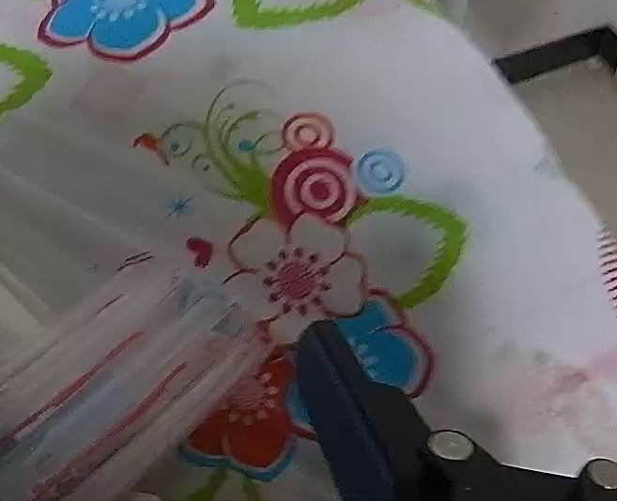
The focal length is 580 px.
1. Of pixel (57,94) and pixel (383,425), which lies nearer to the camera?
Pixel (383,425).
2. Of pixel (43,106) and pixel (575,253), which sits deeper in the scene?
Pixel (43,106).
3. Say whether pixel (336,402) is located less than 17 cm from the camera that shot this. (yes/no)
Yes.
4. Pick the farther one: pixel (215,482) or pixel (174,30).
Pixel (174,30).
